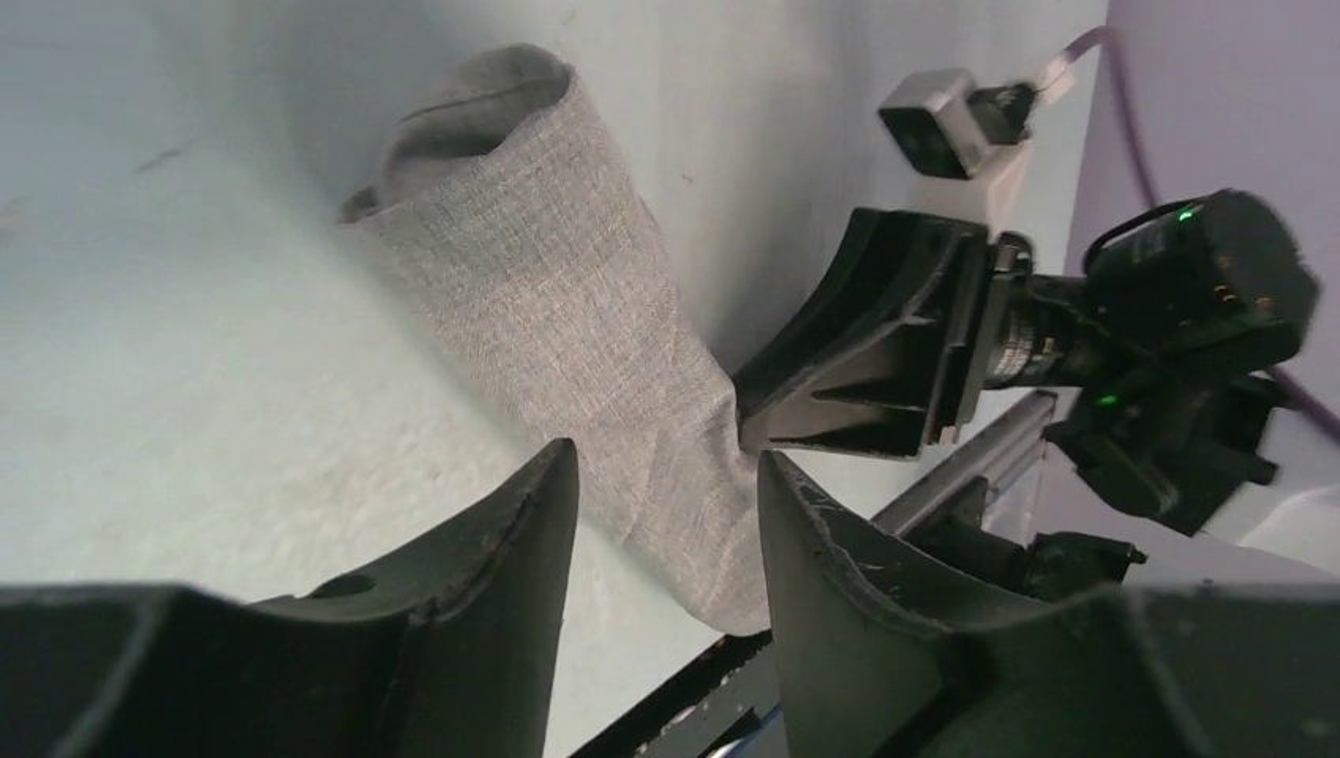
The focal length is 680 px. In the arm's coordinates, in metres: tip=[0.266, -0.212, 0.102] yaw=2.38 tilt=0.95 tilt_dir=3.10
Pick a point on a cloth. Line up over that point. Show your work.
Cloth: pixel (509, 220)
Going straight down, the gripper lands at: (463, 382)
Error right in the picture ≈ 0.004 m
Error up in the picture ≈ 0.049 m
Picture right, in the arm's axes = (cos(yaw), sin(yaw)) = (cos(2.38), sin(2.38)) = (-0.724, 0.690)
Picture up, in the arm's axes = (-sin(yaw), cos(yaw)) = (-0.690, -0.724)
Move = error right * picture right + error up * picture up = 0.004 * (-0.724, 0.690) + 0.049 * (-0.690, -0.724) = (-0.037, -0.033) m
New position = tip + move = (0.266, -0.212) + (-0.037, -0.033) = (0.229, -0.245) m
Distance to move = sqrt((-0.037)^2 + (-0.033)^2) = 0.050 m
Lined up already (within 0.02 m)? 0.050 >= 0.02, so no
